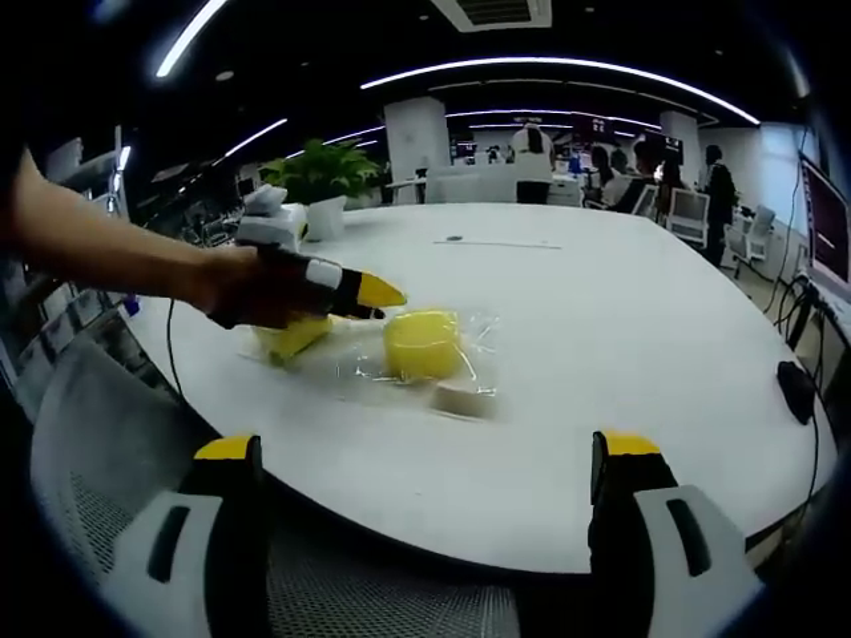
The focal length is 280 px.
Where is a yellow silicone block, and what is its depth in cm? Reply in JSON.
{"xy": [420, 338], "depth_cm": 25.0}
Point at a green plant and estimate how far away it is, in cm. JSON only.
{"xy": [326, 172], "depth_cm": 70.7}
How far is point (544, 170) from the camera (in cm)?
220.6
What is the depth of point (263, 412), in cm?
23.2
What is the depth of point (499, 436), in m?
0.19
